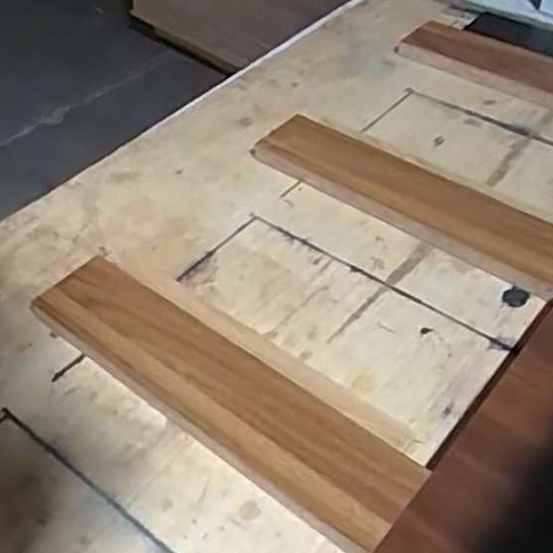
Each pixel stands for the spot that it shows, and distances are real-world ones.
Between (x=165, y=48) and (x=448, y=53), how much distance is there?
6.817 feet

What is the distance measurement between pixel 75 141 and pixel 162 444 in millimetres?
1906

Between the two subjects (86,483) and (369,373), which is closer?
(86,483)

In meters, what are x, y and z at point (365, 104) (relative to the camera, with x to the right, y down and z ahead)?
(0.083, -0.161, 0.667)

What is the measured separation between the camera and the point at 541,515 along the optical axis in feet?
1.220

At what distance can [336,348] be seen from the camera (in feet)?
1.515

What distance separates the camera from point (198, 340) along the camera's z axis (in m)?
0.446

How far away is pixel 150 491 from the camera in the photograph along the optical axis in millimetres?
388

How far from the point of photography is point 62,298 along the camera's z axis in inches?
18.50

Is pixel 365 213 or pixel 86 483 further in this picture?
pixel 365 213

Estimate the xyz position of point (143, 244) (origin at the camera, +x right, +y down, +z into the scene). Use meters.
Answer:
(-0.100, -0.024, 0.532)

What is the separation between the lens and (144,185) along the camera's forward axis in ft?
1.909

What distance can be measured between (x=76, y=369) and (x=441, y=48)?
0.503 meters

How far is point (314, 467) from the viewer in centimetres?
38.3

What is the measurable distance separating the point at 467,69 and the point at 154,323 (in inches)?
17.25

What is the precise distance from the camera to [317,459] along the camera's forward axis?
0.387 metres

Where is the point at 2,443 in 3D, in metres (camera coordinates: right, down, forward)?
(-0.161, 0.098, 0.408)

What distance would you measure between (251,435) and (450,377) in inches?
5.36

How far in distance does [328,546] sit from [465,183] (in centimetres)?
32.9

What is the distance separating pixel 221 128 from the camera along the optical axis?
0.646 metres

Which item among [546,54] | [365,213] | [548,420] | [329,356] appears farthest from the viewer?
[546,54]

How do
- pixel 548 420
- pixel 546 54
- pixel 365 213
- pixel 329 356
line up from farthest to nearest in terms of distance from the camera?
pixel 546 54 → pixel 365 213 → pixel 329 356 → pixel 548 420
